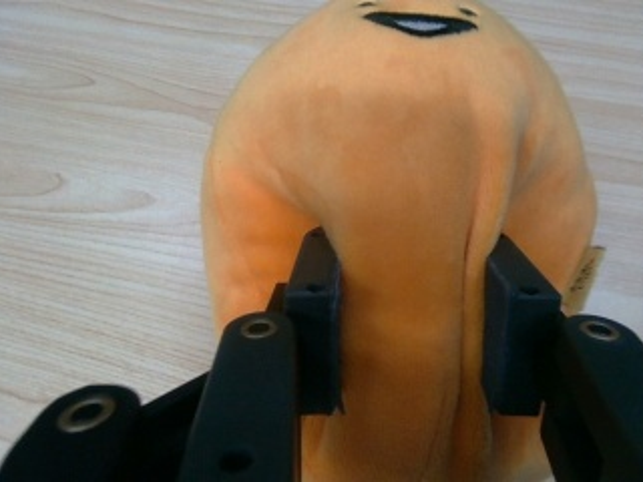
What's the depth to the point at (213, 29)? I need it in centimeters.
26.0 cm

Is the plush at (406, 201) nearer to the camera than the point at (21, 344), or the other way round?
the plush at (406, 201)

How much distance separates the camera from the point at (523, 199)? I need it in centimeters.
10.2 cm

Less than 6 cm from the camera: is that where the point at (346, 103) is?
no

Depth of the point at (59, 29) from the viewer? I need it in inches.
10.9 in

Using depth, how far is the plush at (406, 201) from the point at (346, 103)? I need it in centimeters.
2.3 cm

